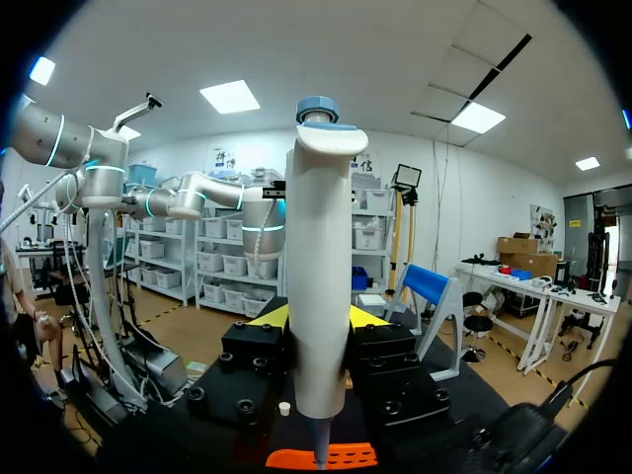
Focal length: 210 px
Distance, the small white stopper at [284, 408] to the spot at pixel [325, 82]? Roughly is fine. 8 ft.
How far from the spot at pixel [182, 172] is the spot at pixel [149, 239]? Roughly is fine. 4 ft.
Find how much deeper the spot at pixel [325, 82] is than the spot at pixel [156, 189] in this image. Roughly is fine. 4 ft.
